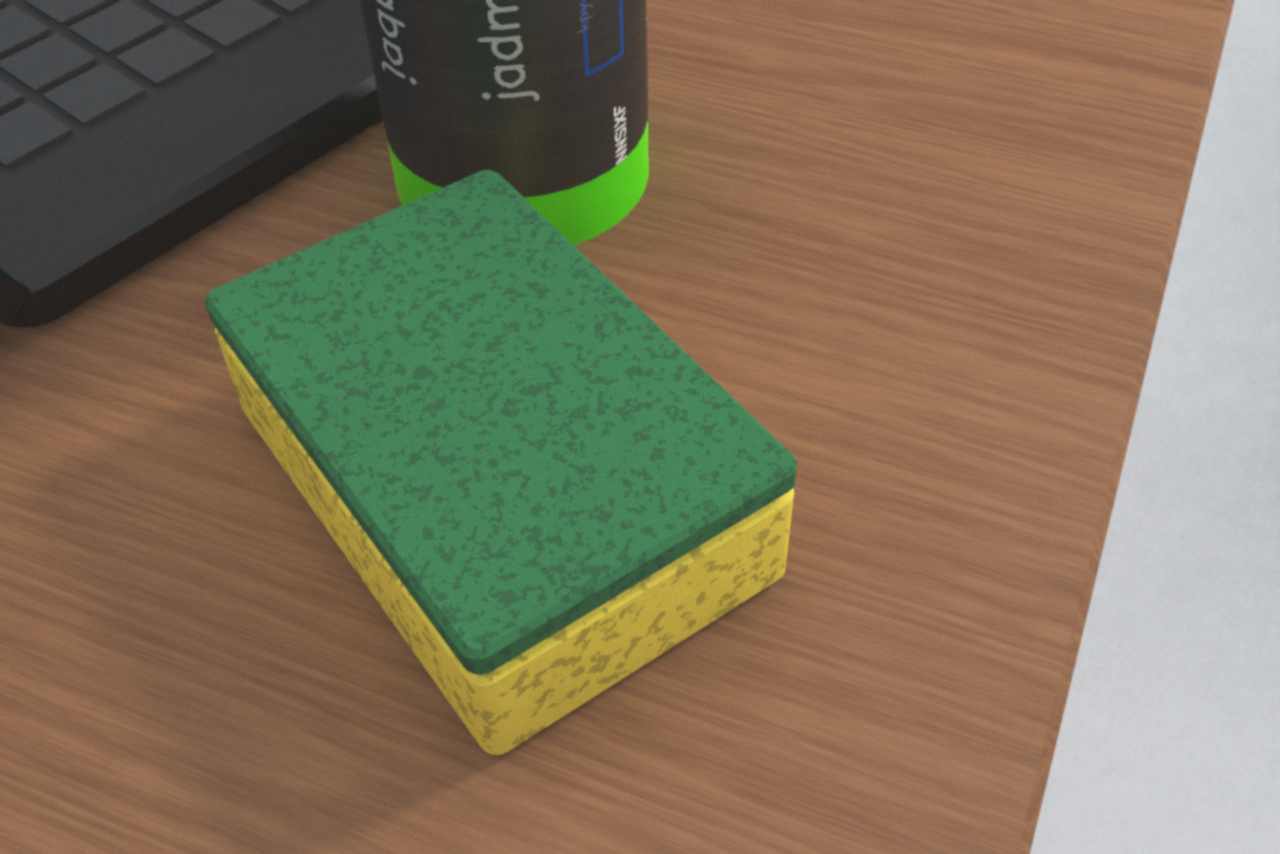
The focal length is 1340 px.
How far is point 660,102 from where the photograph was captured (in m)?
0.313

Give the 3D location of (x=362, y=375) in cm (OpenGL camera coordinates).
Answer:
(-4.5, 0.8, -21.5)

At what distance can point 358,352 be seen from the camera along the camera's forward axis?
0.717ft

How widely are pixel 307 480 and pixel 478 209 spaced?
2.28 inches

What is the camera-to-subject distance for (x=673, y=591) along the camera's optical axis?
0.202m

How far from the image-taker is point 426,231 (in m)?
0.238

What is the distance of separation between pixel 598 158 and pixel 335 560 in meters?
0.097

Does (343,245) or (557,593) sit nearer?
(557,593)

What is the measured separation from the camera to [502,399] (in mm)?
211

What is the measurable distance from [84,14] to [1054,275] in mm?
232

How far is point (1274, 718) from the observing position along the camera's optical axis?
956mm

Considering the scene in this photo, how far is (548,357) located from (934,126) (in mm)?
133

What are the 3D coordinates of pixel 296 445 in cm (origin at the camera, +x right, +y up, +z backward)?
(-5.5, -0.3, -21.6)

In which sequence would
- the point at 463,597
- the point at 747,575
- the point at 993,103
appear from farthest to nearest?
the point at 993,103
the point at 747,575
the point at 463,597

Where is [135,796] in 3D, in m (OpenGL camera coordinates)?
(-0.075, -0.055, -0.201)

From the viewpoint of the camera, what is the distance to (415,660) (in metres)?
0.215

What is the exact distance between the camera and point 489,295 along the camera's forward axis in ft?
0.745

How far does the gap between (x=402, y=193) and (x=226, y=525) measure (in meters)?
0.087

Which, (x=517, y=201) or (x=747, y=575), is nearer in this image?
(x=747, y=575)

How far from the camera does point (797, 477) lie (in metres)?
0.239

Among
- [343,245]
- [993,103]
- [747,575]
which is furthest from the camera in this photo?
[993,103]

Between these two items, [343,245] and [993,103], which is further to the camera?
[993,103]
